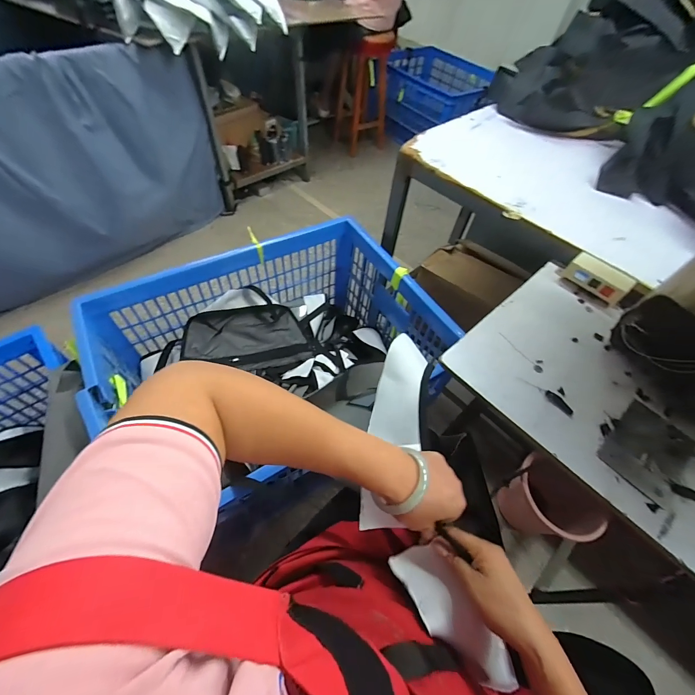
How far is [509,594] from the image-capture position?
339mm

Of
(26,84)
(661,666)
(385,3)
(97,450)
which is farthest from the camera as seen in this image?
(385,3)

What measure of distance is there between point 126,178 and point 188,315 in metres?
0.832

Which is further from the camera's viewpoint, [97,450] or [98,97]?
[98,97]

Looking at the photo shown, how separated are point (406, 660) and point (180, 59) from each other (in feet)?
6.021

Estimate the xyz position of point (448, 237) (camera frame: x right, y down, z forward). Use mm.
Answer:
(464, -504, 1494)

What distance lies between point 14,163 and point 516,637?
1772 millimetres

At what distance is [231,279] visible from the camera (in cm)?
99.2

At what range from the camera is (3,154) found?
108.2 cm

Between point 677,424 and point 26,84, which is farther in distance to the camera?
point 26,84

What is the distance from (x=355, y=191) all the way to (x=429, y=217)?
0.612 m

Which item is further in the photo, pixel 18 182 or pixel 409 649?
pixel 18 182

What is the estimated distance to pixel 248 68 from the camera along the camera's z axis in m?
1.645

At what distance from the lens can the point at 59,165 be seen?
117.2 cm

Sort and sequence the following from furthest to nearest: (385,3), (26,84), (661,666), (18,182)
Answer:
(385,3), (18,182), (26,84), (661,666)

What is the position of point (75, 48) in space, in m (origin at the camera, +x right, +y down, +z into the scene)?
(-0.900, -0.989, 1.080)

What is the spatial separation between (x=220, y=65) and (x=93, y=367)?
67.63 inches

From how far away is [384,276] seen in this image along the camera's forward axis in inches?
41.00

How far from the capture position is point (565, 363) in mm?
540

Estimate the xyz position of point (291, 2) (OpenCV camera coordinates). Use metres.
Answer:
(-0.276, -1.704, 1.611)

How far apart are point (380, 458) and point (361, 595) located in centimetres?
19.7

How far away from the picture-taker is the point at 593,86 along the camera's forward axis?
0.873m

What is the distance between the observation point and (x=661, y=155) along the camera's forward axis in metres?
0.747
